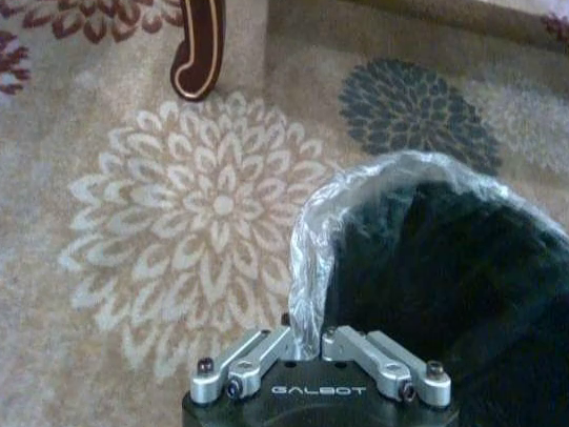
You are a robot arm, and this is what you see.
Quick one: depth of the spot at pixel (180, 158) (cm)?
Depth: 57.0 centimeters.
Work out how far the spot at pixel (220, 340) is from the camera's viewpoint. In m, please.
Depth: 0.439 meters.
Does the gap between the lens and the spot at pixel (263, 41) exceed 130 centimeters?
no
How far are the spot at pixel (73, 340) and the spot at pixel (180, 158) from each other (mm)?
I'd say 257 millimeters.
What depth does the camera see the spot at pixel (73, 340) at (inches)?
About 16.1 inches from the camera.
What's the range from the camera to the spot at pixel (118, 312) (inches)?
Approximately 17.0 inches.
